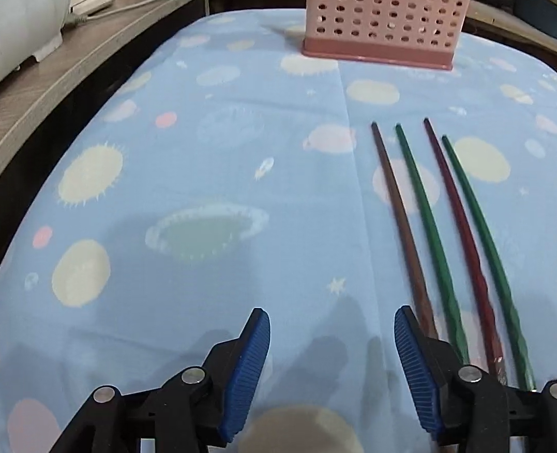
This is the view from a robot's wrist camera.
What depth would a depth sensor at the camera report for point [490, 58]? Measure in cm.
35.5 centimeters
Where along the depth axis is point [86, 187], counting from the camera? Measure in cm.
21.5 centimeters
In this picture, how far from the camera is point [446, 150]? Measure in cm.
22.0 centimeters
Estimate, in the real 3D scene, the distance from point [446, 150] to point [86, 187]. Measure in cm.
28.4 centimeters
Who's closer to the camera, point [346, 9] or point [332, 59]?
point [346, 9]
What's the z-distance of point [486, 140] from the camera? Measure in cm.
22.8 centimeters
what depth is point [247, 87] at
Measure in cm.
28.0 centimeters
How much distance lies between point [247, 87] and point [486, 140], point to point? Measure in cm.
22.4 centimeters
